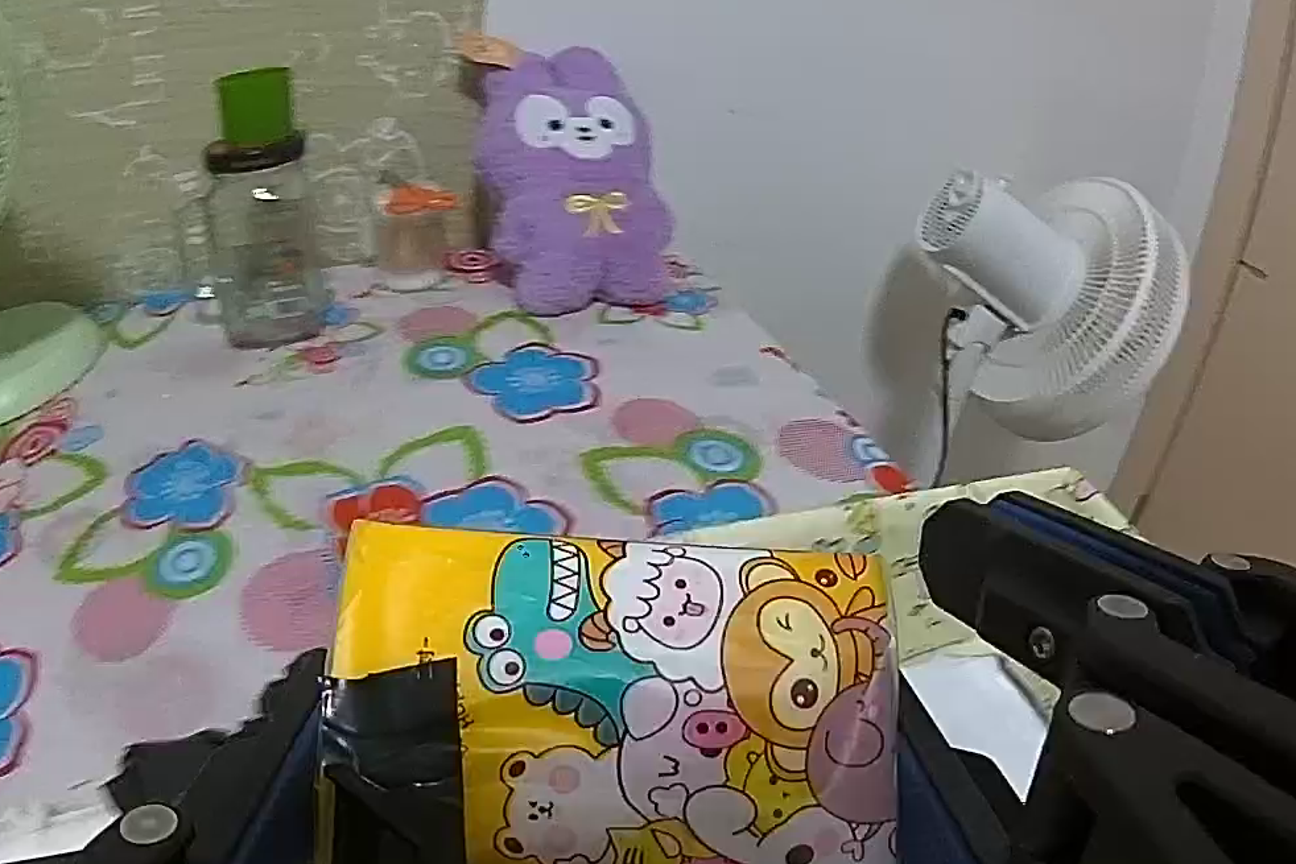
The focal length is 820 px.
Is it false that the cartoon-printed soft pack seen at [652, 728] is smaller than the fuzzy purple plush rabbit in real life?
no

Adding atmospheric haze in post, where far objects fade toward gray, which of the cartoon-printed soft pack or the fuzzy purple plush rabbit would fade more toward gray?
the fuzzy purple plush rabbit

If this scene were split into depth-ordered layers for compositing, would the layer for the fuzzy purple plush rabbit sit below the layer for the cartoon-printed soft pack?
yes

Is the arm less likely to bump nearby things while moving the fuzzy purple plush rabbit than while moving the cartoon-printed soft pack?
no

